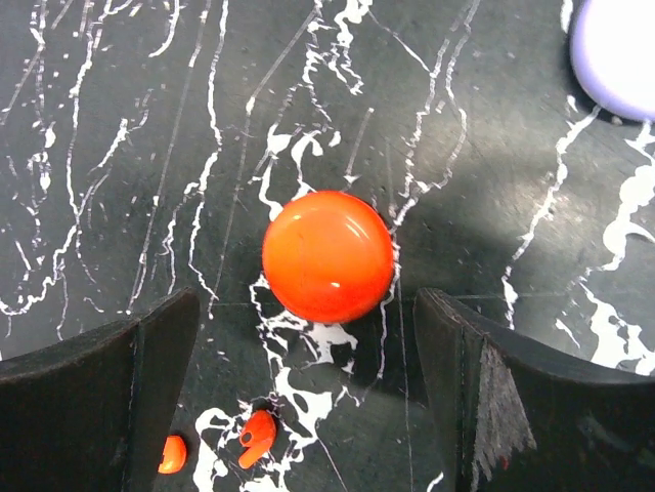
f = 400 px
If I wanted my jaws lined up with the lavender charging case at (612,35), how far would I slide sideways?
Around 0.088 metres right.
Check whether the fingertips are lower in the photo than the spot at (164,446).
No.
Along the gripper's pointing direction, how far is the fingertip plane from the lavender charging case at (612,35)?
Around 0.033 metres to go.
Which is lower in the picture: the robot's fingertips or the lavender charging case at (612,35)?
The robot's fingertips are lower in the picture.
